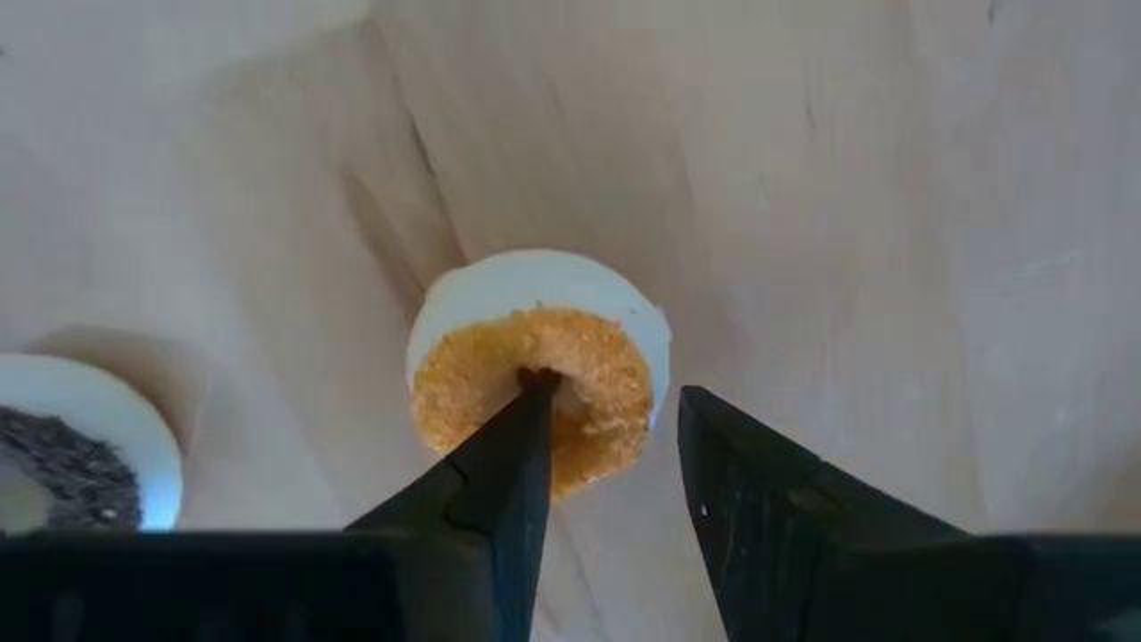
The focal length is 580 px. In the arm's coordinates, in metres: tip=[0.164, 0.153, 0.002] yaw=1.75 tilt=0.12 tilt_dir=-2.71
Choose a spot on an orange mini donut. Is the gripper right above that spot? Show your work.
Orange mini donut: at (589, 311)
Going straight down, the gripper lands at: (628, 421)
Gap right in the image ≈ -0.008 m
Gap up in the image ≈ 0.023 m
Image right, in the arm's axes = (cos(yaw), sin(yaw)) = (cos(1.75), sin(1.75)) = (-0.178, 0.984)
Image up, in the arm's axes = (-sin(yaw), cos(yaw)) = (-0.984, -0.178)
Move = gap right × image right + gap up × image up = -0.008 × (-0.178, 0.984) + 0.023 × (-0.984, -0.178) = (-0.021, -0.012) m
New position = tip + move = (0.164, 0.153) + (-0.021, -0.012) = (0.143, 0.141) m
Length of the move = √((-0.021)² + (-0.012)²) = 0.024 m
Lined up (within 0.02 m)? 0.024 ≥ 0.02, so no
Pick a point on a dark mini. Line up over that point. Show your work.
Dark mini: at (63, 471)
Going straight down, the gripper lands at: (628, 421)
Gap right in the image ≈ -0.101 m
Gap up in the image ≈ -0.005 m
Image right, in the arm's axes = (cos(yaw), sin(yaw)) = (cos(1.75), sin(1.75)) = (-0.178, 0.984)
Image up, in the arm's axes = (-sin(yaw), cos(yaw)) = (-0.984, -0.178)
Move = gap right × image right + gap up × image up = -0.101 × (-0.178, 0.984) + (-0.005) × (-0.984, -0.178) = (0.023, -0.098) m
New position = tip + move = (0.164, 0.153) + (0.023, -0.098) = (0.187, 0.055) m
Length of the move = √(0.023² + (-0.098)²) = 0.101 m
Lined up already (within 0.02 m)? 0.101 ≥ 0.02, so no
